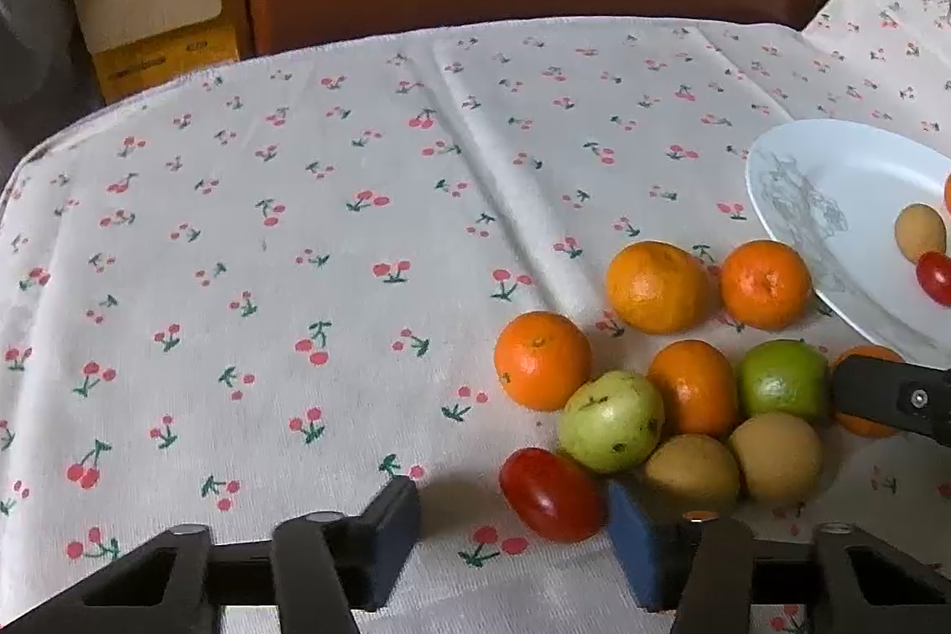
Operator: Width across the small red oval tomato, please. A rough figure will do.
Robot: A grasp on the small red oval tomato requires a jaw opening of about 2 cm.
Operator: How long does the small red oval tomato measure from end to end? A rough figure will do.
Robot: At its longest, the small red oval tomato measures roughly 3 cm.
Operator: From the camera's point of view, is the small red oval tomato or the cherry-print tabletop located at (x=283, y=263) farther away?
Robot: Between the small red oval tomato and the cherry-print tabletop, the one that lies farther from the camera is the cherry-print tabletop.
